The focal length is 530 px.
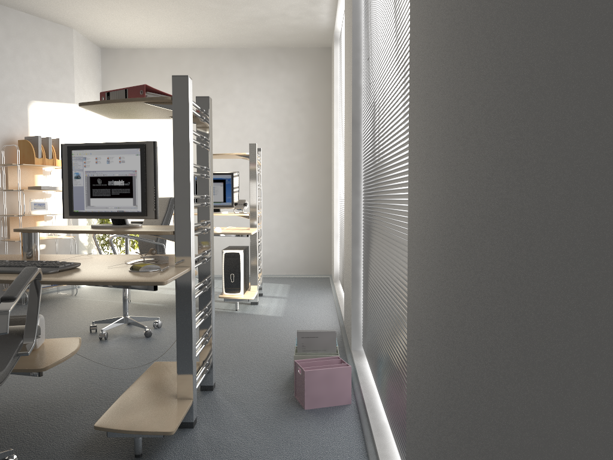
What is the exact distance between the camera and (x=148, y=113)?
2655mm

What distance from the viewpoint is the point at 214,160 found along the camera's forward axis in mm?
6966

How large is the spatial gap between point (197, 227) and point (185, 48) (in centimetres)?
481

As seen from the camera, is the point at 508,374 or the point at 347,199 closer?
the point at 508,374

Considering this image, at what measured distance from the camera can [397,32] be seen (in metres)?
1.98

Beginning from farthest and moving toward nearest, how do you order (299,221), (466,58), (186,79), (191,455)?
(299,221) → (186,79) → (191,455) → (466,58)

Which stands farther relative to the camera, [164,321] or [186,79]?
[164,321]

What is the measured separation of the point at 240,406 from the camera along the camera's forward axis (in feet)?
8.65

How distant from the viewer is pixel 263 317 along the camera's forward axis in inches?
182

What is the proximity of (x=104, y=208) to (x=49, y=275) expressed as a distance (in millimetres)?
596

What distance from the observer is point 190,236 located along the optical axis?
7.66 ft

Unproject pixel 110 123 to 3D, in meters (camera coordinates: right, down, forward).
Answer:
(-2.57, -1.39, 6.95)

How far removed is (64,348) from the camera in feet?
8.76

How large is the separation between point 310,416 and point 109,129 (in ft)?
18.4

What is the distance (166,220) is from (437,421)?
328 cm

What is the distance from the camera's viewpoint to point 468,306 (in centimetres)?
85

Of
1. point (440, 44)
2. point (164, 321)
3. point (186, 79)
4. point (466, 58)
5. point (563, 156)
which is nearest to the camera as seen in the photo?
point (563, 156)

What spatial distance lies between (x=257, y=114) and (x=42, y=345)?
474cm

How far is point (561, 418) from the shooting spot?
534mm

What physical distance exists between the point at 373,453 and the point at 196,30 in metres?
5.42

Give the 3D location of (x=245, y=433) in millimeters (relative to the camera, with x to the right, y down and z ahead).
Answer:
(-270, 895, 2338)

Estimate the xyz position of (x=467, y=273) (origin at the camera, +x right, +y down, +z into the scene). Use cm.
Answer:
(26, 7, 85)

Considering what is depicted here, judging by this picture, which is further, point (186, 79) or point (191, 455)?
point (186, 79)
